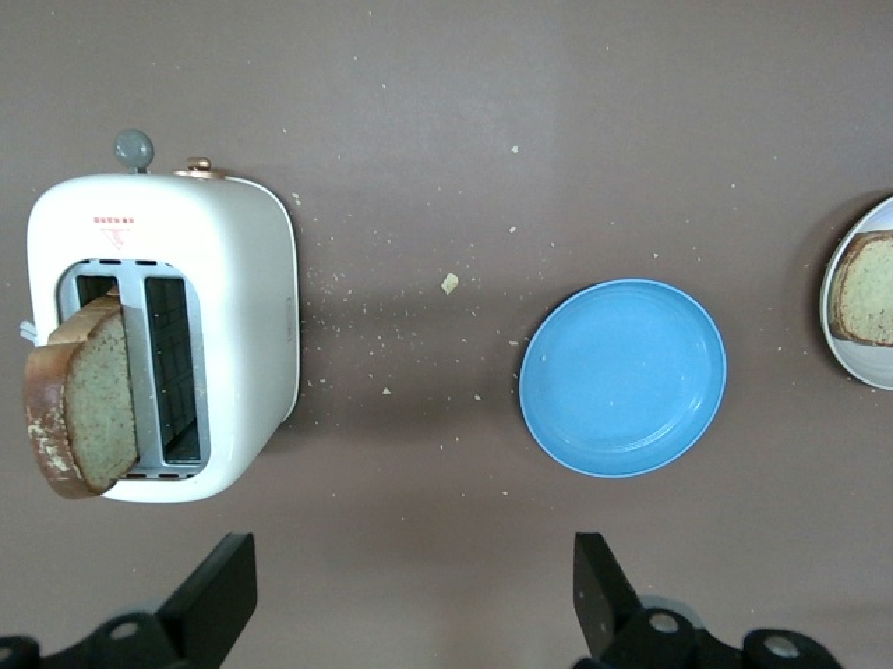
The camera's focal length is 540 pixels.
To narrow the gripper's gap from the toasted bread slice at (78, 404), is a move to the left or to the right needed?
left
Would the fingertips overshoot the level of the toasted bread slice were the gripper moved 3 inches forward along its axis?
Nope.
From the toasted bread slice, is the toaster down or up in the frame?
up
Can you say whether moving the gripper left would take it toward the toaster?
Yep.
